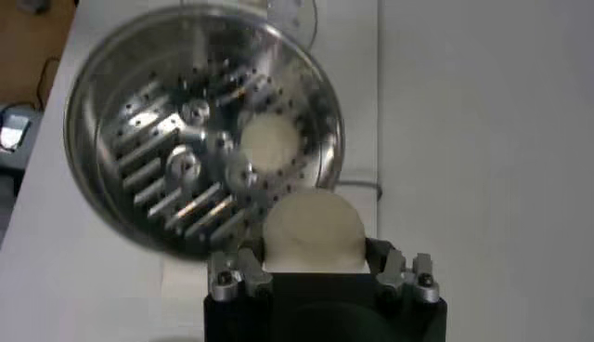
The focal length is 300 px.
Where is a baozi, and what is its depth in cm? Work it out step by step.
Pixel: (311, 232)
Opposite edges: (263, 231), (364, 231)
Size in pixels = 364 - 263 = 101 px
True size ≈ 7.7 cm
Depth = focal length × true size / size in pixels = 300 × 7.7 / 101 = 22.9 cm
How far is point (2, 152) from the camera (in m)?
0.884
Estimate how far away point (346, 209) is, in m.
0.237
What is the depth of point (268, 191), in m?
0.408
